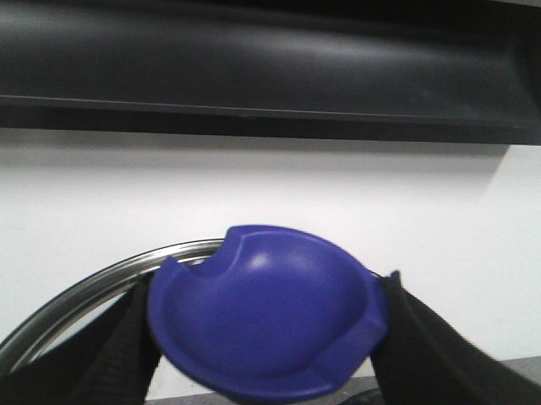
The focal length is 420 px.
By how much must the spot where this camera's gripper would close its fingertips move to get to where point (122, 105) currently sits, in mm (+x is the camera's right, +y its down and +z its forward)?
(-103, -89, 177)

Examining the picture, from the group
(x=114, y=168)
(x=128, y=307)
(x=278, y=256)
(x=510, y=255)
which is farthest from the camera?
(x=510, y=255)

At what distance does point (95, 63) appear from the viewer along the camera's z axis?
0.965 feet

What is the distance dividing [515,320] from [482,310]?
0.179ft

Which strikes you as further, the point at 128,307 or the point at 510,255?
the point at 510,255

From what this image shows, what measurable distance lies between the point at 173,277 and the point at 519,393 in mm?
77

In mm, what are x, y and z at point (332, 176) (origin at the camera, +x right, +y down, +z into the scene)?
(63, -9, 423)

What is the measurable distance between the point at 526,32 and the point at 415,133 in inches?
6.10

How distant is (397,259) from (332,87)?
22.7 cm

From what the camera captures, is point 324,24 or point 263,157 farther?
point 263,157

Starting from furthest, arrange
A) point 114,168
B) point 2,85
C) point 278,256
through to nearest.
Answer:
point 114,168 > point 2,85 > point 278,256

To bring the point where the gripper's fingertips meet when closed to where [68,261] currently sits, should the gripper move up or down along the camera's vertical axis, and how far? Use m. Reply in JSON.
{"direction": "down", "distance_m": 0.037}

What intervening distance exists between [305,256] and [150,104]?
21.1 centimetres

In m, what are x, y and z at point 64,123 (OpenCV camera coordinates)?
(-0.145, -0.044, 0.296)

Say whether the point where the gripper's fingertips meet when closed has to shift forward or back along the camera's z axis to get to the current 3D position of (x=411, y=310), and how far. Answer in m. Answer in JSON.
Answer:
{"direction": "back", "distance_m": 0.022}

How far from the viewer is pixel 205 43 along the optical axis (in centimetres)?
31.4

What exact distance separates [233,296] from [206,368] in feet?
0.083

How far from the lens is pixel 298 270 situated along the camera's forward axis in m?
0.124

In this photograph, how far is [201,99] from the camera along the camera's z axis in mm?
310

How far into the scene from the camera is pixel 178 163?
0.385 meters

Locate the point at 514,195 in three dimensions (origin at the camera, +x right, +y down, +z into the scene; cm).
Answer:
(27.6, 1.1, 47.8)

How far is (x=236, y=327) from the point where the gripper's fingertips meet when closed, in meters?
0.013

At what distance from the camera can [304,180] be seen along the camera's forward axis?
0.418m

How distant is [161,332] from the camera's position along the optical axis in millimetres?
93

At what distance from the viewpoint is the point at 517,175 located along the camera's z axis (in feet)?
1.551

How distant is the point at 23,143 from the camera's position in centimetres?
35.1

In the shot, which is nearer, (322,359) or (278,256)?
(322,359)
